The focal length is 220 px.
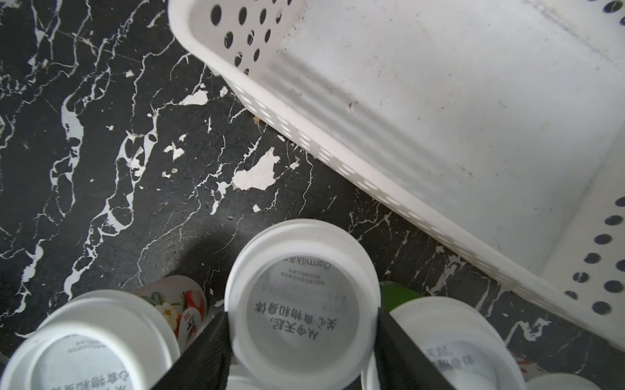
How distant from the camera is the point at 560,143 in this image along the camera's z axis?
17.4 centimetres

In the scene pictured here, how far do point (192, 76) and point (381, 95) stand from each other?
0.151 m

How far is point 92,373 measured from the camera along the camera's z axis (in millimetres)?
107

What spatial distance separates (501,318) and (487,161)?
119 mm

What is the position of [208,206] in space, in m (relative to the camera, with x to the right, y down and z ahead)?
(-0.076, 0.006, 0.175)

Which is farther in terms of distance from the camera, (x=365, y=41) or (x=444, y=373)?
(x=365, y=41)

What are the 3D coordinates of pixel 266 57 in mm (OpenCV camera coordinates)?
(-28, -98, 164)

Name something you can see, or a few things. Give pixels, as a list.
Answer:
- back-row jar (301,296)

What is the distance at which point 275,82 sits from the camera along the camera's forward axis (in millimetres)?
171

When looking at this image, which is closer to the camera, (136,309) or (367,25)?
(136,309)

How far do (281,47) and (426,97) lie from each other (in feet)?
0.393

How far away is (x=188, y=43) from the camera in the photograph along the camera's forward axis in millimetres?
91

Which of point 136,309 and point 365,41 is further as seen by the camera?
point 365,41

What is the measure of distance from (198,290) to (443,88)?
242mm

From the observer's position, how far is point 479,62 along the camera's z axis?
0.173 metres

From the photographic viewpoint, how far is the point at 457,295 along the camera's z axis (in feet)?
0.579

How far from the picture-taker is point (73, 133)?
174mm

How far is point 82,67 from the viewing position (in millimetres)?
174
